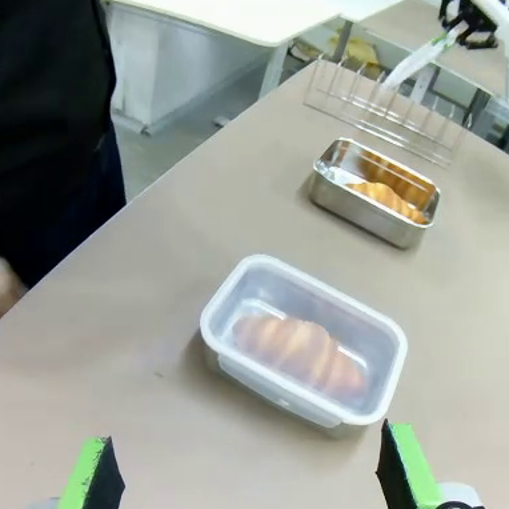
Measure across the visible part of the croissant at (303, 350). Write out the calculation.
Actual size ~ 13.8 cm
Edges: (243, 319), (363, 381)
Apparent size = sqrt((363 - 243)**2 + (381 - 319)**2) = 135 px
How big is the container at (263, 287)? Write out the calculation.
Actual size ~ 19.2 cm
Edges: (212, 297), (392, 394)
Apparent size = sqrt((392 - 212)**2 + (394 - 297)**2) = 204 px
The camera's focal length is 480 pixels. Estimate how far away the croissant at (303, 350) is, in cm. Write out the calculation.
Distance from the camera = focal length * actual size / apparent size = 480 * 13.8 / 135 = 49.1 cm
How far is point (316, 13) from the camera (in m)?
1.284
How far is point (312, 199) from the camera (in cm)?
65.2
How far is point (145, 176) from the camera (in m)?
2.066
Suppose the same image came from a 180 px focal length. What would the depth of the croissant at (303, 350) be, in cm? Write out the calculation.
Distance from the camera = focal length * actual size / apparent size = 180 * 13.8 / 135 = 18.4 cm
